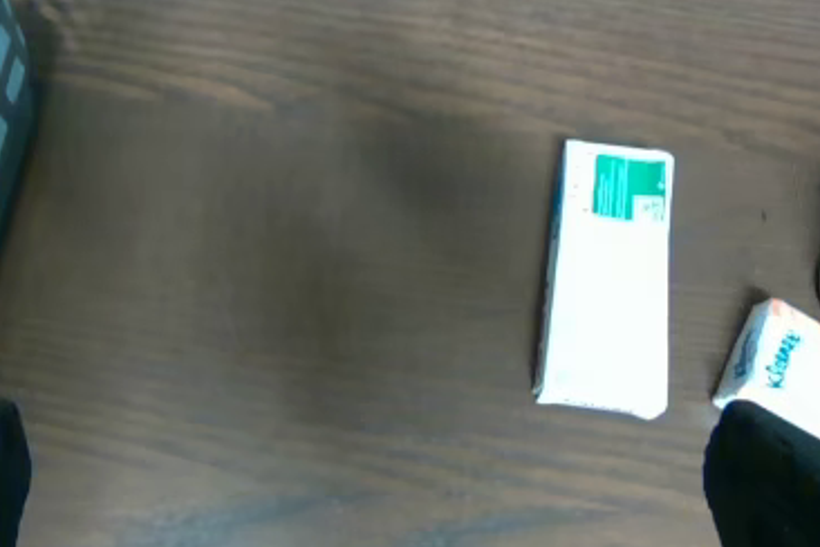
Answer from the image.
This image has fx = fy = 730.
Query: how wide the white box near (601,371) is?
Result: 52 millimeters.
Query: How much length does the white box near (601,371) have?
Result: 122 millimeters.
Query: depth of the white box near (601,371)
Result: 304 millimeters.
